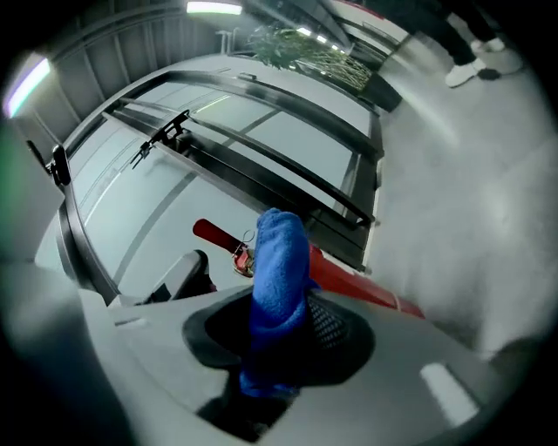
### quick check: the cloth near 279,261 or point 358,114 closer to cam?
A: point 358,114
B: the cloth near 279,261
B: the cloth near 279,261

### Let me know the depth of point 266,193.
A: 127 millimetres
B: 553 millimetres
C: 265 millimetres
D: 1154 millimetres
B: 553 millimetres

### Can you tell how far point 194,178 is from the camera?
A: 279 millimetres
B: 505 millimetres
B: 505 millimetres

### is the camera less than 760 millimetres away from point 316,228
A: Yes
B: No
A: Yes

